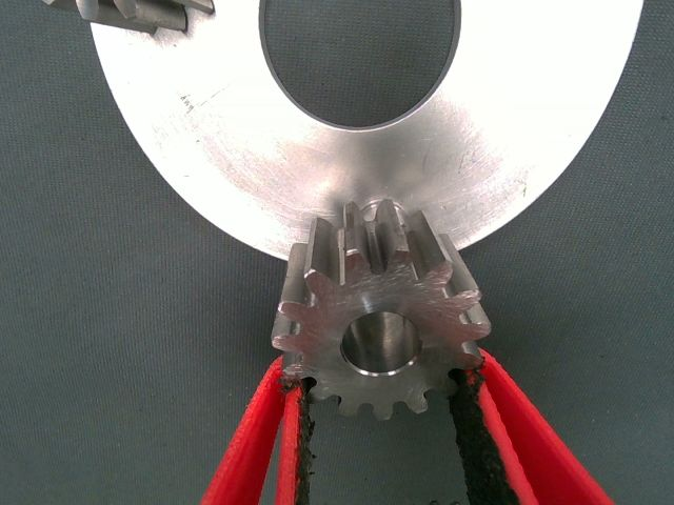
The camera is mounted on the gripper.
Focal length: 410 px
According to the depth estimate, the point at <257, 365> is 152 millimeters from the camera.
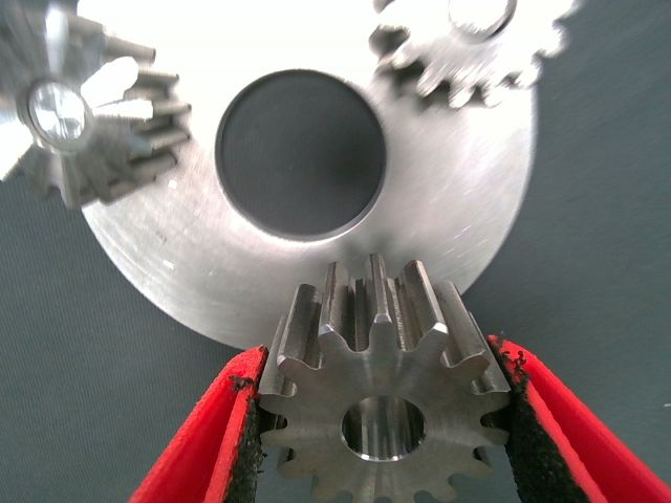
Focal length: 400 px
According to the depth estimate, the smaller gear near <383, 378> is 74 millimeters from the camera.
